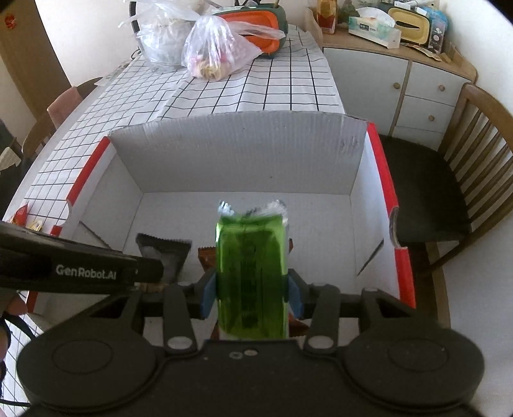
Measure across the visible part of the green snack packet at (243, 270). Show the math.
Actual span ≈ 4.0 cm
Opposite edges: (215, 271), (287, 269)
Span in the image = √((287 - 215)² + (271 - 269)²) = 72 px
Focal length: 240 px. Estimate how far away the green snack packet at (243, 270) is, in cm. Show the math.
Distance from the camera = focal length · actual span / span in the image = 240 · 4.0 / 72 = 13.3 cm
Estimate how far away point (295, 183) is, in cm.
25.9
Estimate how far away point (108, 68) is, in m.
0.856
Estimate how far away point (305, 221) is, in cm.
25.3
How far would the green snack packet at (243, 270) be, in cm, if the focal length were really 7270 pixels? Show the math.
Distance from the camera = focal length · actual span / span in the image = 7270 · 4.0 / 72 = 403.9 cm
